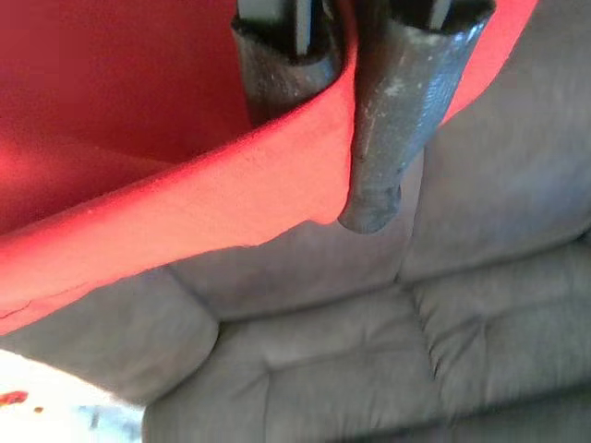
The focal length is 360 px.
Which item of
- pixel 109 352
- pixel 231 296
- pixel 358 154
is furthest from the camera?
pixel 231 296

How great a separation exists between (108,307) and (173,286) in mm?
134

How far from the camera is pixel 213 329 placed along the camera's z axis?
0.862m

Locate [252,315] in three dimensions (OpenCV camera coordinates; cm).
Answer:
(-11.0, 21.5, 87.9)

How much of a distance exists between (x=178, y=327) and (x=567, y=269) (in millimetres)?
919

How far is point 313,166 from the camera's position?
6.2cm

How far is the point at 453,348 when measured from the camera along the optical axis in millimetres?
869

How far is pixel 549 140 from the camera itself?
574 millimetres

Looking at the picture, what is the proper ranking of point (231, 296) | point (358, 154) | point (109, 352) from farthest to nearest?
point (231, 296) → point (109, 352) → point (358, 154)

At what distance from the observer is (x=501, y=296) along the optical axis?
0.875 m

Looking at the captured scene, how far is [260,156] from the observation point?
0.057 metres

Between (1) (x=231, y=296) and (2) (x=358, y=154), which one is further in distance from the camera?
(1) (x=231, y=296)

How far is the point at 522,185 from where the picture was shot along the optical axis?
642 mm

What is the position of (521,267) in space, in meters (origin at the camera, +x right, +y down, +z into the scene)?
(0.551, 0.100, 0.888)

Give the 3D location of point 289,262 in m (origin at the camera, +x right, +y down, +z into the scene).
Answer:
(-0.017, 0.070, 0.707)

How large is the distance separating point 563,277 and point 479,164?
0.499 metres

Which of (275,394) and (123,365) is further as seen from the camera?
(275,394)

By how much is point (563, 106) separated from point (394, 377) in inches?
25.41

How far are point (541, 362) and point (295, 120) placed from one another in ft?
3.343

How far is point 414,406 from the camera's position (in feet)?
2.761

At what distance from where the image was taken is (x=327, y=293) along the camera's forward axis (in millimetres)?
856

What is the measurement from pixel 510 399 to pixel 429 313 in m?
0.257

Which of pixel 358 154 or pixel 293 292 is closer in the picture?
pixel 358 154
